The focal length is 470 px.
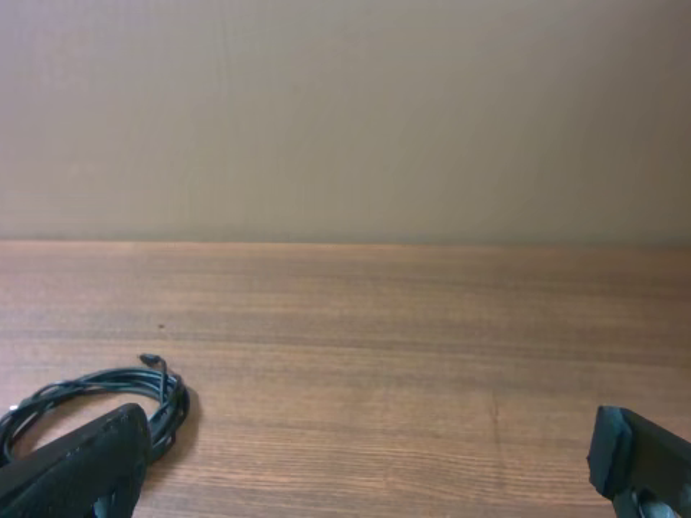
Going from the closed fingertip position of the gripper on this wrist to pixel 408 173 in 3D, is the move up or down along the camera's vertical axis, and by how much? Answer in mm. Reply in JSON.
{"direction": "up", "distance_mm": 146}

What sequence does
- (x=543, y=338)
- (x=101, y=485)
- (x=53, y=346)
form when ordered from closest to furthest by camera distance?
(x=101, y=485), (x=543, y=338), (x=53, y=346)

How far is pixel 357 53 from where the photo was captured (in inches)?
21.64

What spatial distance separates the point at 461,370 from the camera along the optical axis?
39.0 cm

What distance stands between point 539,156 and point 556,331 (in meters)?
0.25

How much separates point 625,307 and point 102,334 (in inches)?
20.68

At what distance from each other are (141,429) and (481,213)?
57.2 cm

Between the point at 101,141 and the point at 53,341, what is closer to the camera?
the point at 53,341

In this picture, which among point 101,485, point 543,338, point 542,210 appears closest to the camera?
point 101,485

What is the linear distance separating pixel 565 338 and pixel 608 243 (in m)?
0.26

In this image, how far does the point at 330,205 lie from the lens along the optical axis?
0.64m

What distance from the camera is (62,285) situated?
0.57 metres

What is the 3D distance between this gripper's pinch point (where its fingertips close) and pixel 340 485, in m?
0.23

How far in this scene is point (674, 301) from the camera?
46.5 cm

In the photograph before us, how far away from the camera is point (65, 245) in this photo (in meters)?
0.68

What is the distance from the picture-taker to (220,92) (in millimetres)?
589

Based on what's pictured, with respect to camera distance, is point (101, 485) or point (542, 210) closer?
point (101, 485)

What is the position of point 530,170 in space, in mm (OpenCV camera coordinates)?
(238, -113, 581)

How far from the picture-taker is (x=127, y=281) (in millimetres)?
572

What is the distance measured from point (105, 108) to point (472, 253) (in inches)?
19.90

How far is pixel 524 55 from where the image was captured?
0.53 metres

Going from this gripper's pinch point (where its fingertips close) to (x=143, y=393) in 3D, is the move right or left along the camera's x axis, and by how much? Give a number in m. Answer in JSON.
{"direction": "left", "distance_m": 0.168}

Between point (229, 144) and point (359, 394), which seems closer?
point (359, 394)

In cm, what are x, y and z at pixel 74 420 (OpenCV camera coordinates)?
(-20.4, 12.2, 36.6)

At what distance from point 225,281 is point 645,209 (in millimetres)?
541

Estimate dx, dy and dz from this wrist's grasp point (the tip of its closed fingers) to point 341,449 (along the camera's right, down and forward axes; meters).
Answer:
(-0.008, 0.097, 0.229)

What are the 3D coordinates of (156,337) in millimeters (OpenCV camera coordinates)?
(-181, 75, 462)
